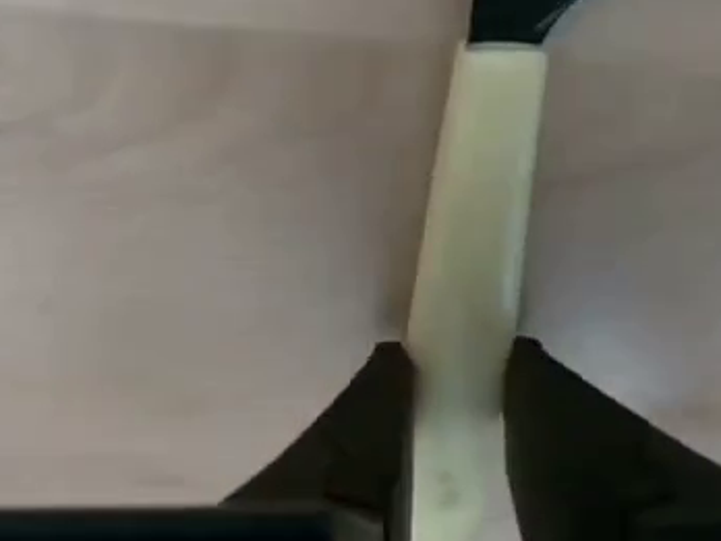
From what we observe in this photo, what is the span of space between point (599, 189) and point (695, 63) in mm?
20

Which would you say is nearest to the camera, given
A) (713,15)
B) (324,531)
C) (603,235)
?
(324,531)

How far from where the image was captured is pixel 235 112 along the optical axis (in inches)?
3.45

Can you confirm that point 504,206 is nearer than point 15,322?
Yes

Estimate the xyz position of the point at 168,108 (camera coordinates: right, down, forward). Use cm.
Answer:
(-2.5, -2.1, 8.8)

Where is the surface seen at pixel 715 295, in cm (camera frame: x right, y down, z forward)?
(5.5, 0.4, 10.1)

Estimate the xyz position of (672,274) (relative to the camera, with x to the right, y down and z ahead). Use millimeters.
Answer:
(47, 1, 99)

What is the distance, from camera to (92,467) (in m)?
0.149

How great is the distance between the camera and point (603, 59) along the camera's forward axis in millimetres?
78

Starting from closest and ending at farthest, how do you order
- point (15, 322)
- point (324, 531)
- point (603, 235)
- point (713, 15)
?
point (324, 531), point (713, 15), point (603, 235), point (15, 322)

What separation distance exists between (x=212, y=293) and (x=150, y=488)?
0.220 ft

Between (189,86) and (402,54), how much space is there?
2.8 centimetres

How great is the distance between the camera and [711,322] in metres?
0.105

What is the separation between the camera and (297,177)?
9.3 centimetres

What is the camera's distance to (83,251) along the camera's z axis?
0.350ft

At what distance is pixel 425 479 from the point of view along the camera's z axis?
0.114 m

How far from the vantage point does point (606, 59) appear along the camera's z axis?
0.078m

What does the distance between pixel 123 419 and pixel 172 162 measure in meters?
0.066

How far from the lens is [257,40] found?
0.265ft

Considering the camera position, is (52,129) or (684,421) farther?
(684,421)
